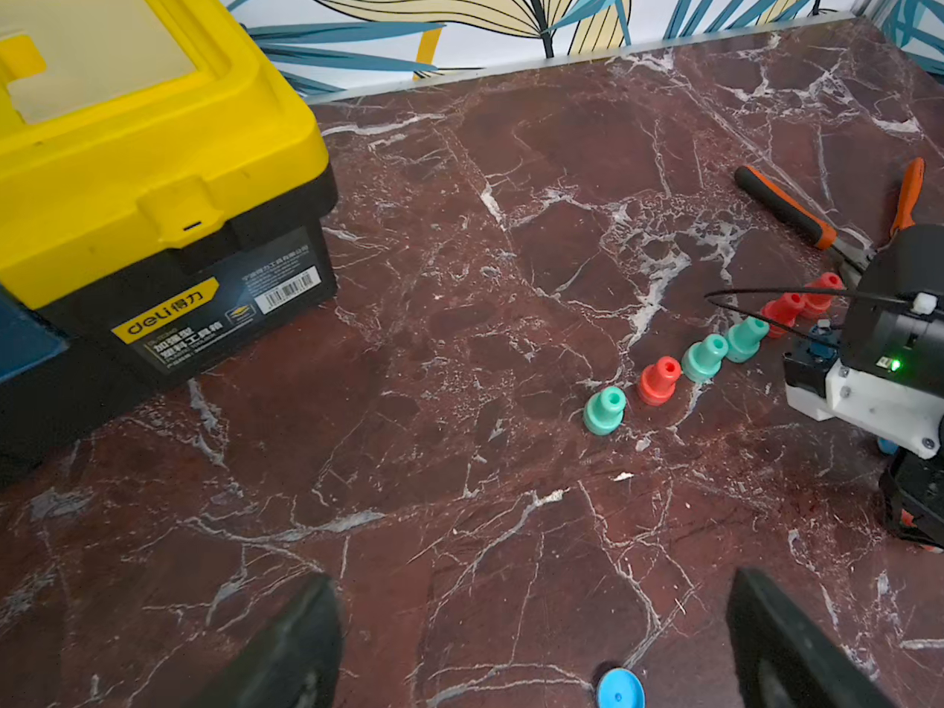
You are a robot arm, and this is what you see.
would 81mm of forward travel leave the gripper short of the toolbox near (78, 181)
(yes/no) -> yes
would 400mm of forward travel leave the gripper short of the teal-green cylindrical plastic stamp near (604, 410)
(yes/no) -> no
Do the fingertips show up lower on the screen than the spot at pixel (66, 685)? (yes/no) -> No.
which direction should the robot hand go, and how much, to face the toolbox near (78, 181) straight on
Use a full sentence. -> To line the gripper up with the toolbox near (78, 181), it should move 190mm to the left and 38mm up.
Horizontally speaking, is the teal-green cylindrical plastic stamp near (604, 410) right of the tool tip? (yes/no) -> yes
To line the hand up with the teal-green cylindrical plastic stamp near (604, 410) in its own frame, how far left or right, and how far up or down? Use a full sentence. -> To center the teal-green cylindrical plastic stamp near (604, 410) on the tool axis, the gripper moves 46mm to the right and 122mm down.
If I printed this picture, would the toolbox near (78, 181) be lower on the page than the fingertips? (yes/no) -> No.
